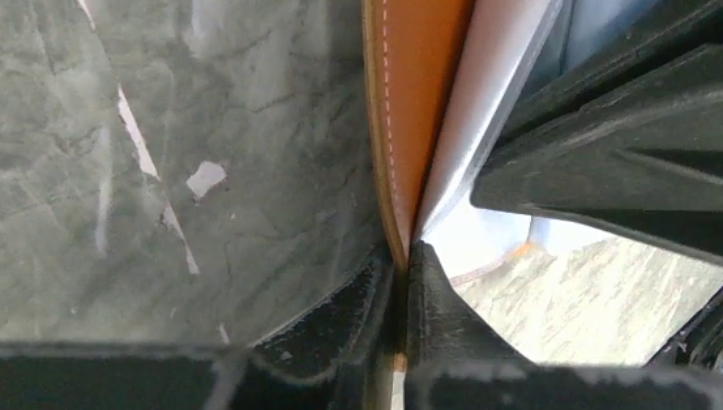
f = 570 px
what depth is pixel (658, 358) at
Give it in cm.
36.4 cm.

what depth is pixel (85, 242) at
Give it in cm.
10.7 cm.

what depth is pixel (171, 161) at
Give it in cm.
10.8 cm.

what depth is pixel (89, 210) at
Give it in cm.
10.4 cm.

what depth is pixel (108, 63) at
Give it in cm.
9.5 cm.

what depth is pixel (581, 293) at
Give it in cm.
24.1 cm.

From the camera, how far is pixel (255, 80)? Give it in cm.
11.0 cm.

